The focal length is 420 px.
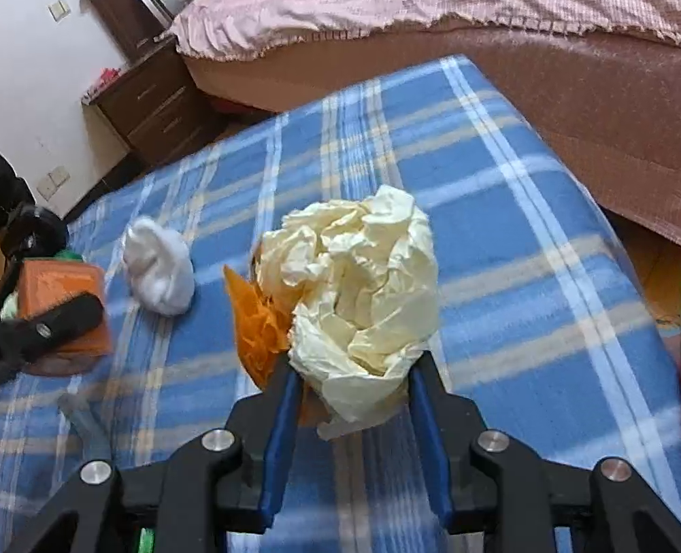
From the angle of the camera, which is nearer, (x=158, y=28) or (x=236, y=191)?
(x=236, y=191)

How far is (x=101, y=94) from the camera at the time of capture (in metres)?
1.35

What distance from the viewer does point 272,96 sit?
1232 millimetres

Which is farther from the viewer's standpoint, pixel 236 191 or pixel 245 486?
pixel 236 191

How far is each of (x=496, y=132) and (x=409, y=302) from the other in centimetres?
16.8

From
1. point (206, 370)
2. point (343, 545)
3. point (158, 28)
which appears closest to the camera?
point (343, 545)

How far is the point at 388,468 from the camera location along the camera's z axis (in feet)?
0.47

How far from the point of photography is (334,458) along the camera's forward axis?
15.2 cm

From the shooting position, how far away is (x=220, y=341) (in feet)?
0.70

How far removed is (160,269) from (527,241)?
193mm

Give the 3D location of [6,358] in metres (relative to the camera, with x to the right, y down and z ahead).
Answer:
(-0.118, 0.031, 0.111)

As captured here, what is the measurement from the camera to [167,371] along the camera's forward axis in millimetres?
217

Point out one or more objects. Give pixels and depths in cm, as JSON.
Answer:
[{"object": "cream crumpled paper wad", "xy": [362, 303], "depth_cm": 10.9}]

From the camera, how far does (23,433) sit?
237 mm

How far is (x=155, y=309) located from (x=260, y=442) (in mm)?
177

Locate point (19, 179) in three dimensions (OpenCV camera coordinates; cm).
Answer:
(-123.1, -35.3, 121.7)

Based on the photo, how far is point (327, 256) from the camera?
0.11 metres

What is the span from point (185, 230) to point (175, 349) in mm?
109
